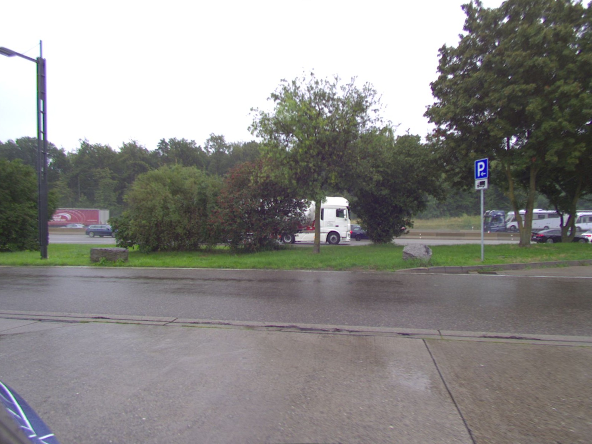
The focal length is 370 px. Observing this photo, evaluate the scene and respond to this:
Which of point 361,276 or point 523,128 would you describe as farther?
point 523,128

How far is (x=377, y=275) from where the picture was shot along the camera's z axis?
9.83 metres

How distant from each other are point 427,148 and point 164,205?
40.6ft

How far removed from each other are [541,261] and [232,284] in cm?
1138

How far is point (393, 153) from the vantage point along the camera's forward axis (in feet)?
52.0

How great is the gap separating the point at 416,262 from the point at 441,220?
2751 inches

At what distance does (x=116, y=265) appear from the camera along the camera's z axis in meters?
13.7

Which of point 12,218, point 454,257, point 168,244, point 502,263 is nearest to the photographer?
point 502,263

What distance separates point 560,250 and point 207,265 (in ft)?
41.0

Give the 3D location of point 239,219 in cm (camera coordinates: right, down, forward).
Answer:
(-243, -10, 1613)

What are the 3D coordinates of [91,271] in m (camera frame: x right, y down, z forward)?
(-6.78, 1.59, 12.52)

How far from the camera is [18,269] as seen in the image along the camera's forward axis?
45.6 feet

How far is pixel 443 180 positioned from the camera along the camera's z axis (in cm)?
1866

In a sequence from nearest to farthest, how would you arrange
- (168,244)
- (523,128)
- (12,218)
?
(523,128) → (168,244) → (12,218)

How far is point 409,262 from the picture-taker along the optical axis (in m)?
11.4

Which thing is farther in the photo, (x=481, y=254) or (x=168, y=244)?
(x=168, y=244)

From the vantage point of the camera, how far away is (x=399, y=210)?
18.1m

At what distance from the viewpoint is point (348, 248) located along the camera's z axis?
16.9 meters

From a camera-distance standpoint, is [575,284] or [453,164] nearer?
[575,284]

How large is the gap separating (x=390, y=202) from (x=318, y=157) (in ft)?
16.6

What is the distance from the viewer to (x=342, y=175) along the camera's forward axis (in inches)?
580

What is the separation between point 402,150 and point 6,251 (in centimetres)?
2198

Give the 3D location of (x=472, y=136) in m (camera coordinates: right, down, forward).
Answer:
(7.61, -3.57, 15.64)
